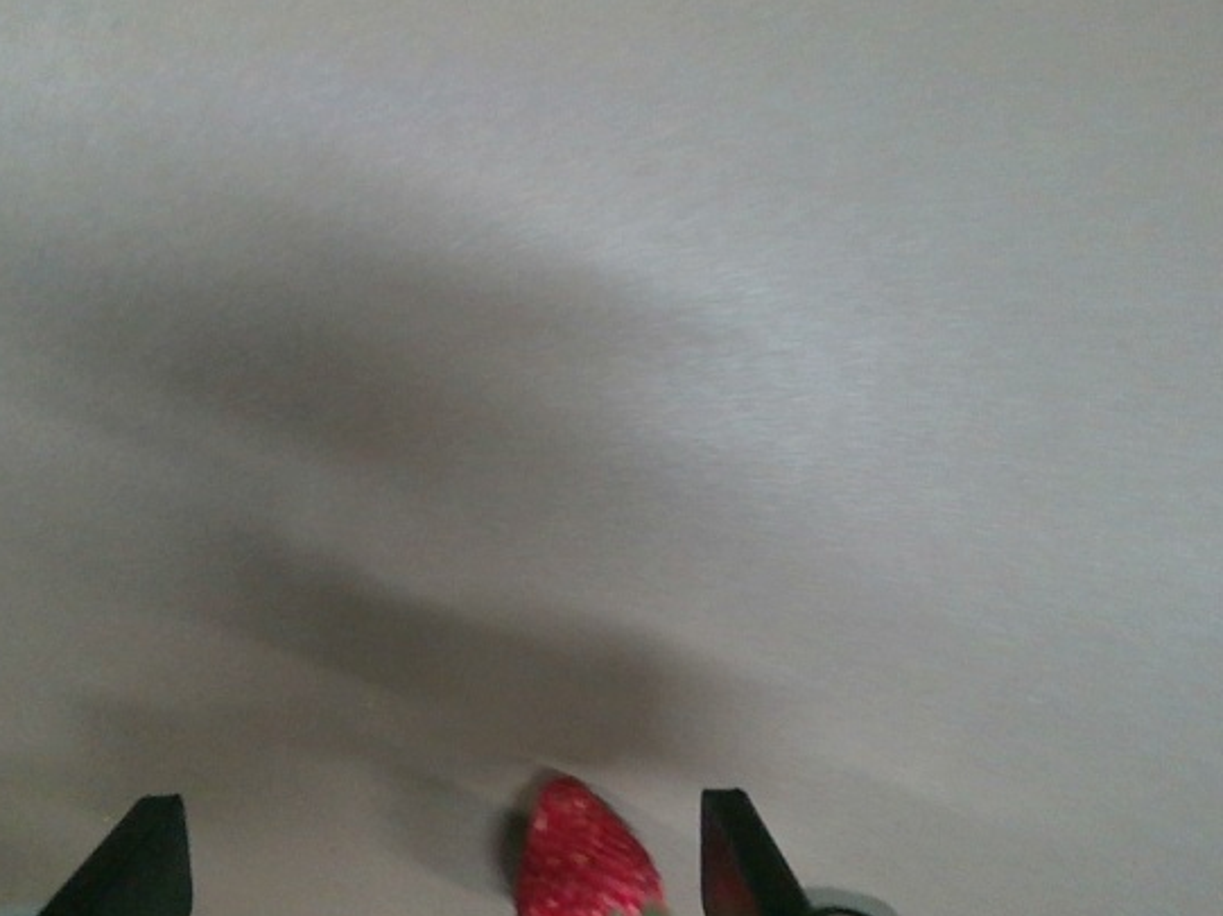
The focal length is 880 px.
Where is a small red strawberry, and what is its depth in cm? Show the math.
Pixel: (593, 910)
Endpoints: (516, 897), (647, 853)
Size in the image = √((647 - 516)² + (897 - 853)²) = 138 px
Physical size ≈ 2.8 cm
Depth = focal length · physical size / size in the image = 880 · 2.8 / 138 = 17.9 cm
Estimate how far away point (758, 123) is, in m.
0.159
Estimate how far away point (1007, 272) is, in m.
0.162
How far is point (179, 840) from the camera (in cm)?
14.8
